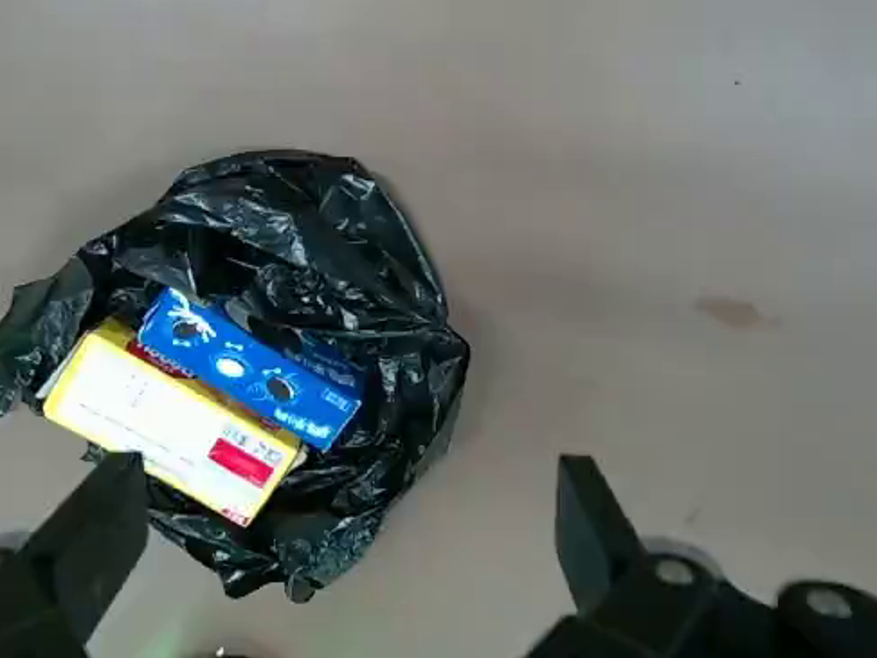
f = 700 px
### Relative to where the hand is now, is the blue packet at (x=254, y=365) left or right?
left

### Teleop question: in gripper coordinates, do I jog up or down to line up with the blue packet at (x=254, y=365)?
down

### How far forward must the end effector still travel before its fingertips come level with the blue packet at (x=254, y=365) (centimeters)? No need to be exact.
38

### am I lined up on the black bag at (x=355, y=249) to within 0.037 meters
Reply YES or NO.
YES

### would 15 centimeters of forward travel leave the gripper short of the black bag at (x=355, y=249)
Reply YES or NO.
YES

